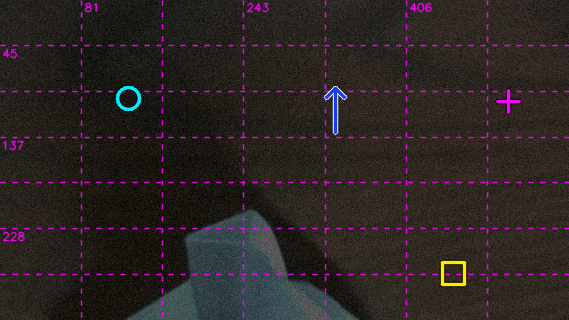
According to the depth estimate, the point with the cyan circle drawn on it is 19.4 cm from the camera.
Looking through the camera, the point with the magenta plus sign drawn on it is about 23.0 cm away.
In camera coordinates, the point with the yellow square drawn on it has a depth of 21.4 cm.
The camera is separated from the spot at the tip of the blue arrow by 21.3 cm.
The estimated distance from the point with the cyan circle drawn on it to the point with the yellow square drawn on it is 14.7 cm.
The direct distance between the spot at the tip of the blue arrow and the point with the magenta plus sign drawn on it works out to 7.6 cm.
